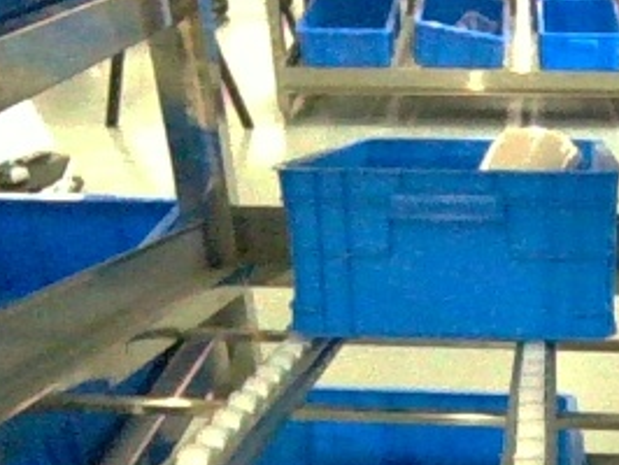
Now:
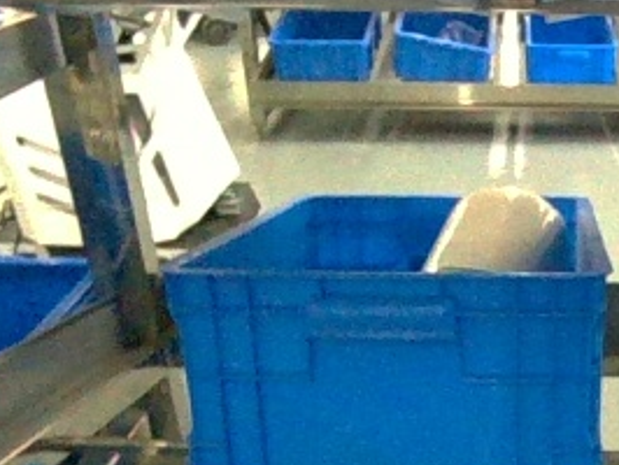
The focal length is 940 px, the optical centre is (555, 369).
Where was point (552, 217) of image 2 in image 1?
[573, 154]
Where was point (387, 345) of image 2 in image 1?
[449, 228]
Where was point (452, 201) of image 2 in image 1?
[487, 142]
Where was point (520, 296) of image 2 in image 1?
[553, 189]
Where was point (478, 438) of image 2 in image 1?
[518, 305]
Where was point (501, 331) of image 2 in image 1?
[538, 217]
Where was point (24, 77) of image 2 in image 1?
[141, 34]
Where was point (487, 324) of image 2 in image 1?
[528, 211]
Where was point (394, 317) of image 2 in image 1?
[456, 205]
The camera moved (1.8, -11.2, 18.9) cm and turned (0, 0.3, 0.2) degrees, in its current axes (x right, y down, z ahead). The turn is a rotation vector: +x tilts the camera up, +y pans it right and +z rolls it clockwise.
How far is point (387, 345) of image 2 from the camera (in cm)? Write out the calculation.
Same point in image 1: (449, 228)
Lens distortion: small
Corrected for the turn = (449, 228) rotated by (0, -0.3, -0.2) degrees = (444, 228)
Parallax in y = 228 − 345 = -117 px
Pixels from centre = 228 − 369 = -141 px
Depth = (focal length × move down − pixels from centre × move ahead) / parallax = (940 × (-11.2) − (-141) × 18.9) / (-117) = (-10528 − (-2664.9)) / (-117) = -7863.1 / (-117) = 67.2 cm
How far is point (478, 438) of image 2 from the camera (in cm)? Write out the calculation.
Same point in image 1: (518, 305)
Lens distortion: small
Corrected for the turn = (518, 305) rotated by (0, -0.3, -0.2) degrees = (513, 305)
Parallax in y = 305 − 438 = -133 px
Pixels from centre = 305 − 369 = -64 px
Depth = (focal length × move down − pixels from centre × move ahead) / parallax = (940 × (-11.2) − (-64) × 18.9) / (-133) = (-10528 − (-1209.6)) / (-133) = -9318.4 / (-133) = 70.1 cm
